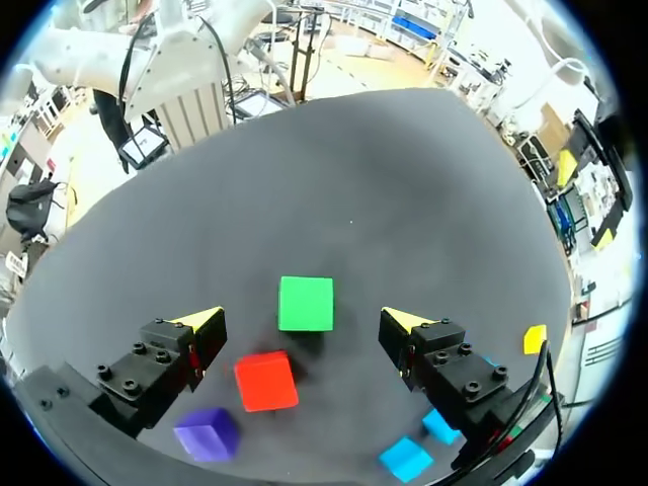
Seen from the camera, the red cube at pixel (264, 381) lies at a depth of 93 millimetres.
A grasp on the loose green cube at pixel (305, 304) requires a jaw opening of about 30 millimetres.
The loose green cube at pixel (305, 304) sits 112 millimetres from the camera.
